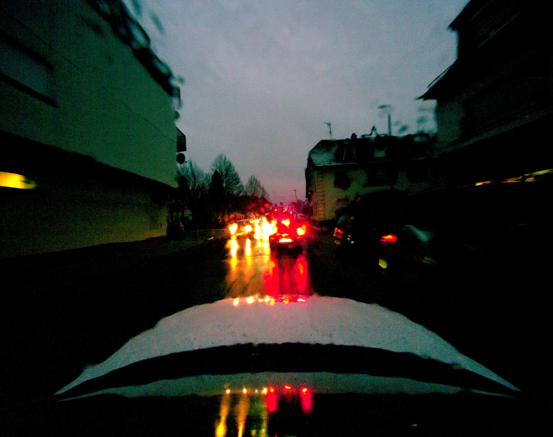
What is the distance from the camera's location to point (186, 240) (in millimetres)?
15007

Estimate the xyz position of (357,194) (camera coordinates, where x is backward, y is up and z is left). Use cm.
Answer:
(-2133, 234, -792)

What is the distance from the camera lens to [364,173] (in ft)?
68.8

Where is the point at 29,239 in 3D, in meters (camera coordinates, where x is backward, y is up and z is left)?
(-6.21, -0.67, 7.53)

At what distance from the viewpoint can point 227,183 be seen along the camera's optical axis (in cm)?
3285

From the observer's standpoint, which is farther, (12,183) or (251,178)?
(251,178)

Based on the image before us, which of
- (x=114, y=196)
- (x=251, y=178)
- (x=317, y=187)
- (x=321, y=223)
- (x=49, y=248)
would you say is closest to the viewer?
(x=49, y=248)

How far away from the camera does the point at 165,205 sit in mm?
13802

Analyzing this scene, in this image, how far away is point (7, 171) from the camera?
581 centimetres

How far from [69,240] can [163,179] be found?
5673mm

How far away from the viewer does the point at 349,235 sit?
24.8 ft

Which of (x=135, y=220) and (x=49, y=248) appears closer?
(x=49, y=248)

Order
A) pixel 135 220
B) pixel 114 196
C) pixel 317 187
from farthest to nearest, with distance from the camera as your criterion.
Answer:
pixel 317 187, pixel 135 220, pixel 114 196

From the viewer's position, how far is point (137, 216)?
36.3ft

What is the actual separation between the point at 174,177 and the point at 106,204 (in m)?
4.98

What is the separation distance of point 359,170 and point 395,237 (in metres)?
20.3

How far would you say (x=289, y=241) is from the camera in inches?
383

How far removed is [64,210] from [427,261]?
10499mm

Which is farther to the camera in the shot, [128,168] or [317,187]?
[317,187]

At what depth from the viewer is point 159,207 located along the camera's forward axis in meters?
13.1

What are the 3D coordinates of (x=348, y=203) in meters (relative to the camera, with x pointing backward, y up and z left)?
(-21.47, 1.44, -7.10)

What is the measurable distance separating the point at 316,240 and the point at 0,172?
1274 cm

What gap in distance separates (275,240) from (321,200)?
13001mm
